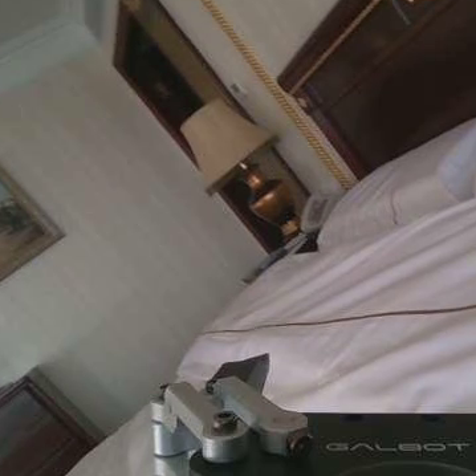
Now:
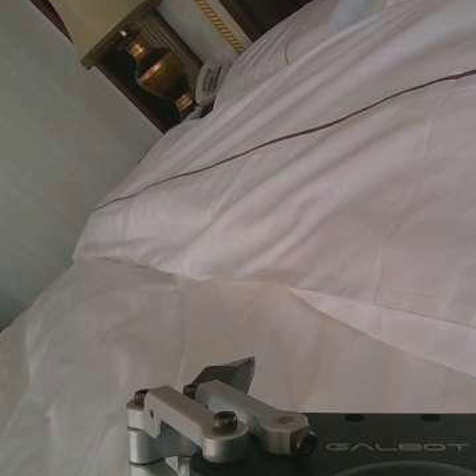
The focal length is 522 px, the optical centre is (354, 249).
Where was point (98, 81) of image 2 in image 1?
[217, 205]
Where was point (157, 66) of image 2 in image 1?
[269, 195]
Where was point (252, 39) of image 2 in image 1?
[358, 177]
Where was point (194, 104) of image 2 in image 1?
[298, 230]
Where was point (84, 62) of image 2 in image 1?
[208, 190]
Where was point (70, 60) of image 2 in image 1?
[195, 184]
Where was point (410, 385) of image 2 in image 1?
out of view
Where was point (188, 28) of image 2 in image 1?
[301, 163]
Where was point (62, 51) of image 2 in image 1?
[189, 176]
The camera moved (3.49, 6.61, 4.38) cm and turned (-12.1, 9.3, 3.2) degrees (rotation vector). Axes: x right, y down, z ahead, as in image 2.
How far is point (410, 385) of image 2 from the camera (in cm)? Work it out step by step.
Match in image 1: out of view, so can't triangulate
Estimated depth: about 32.1 cm
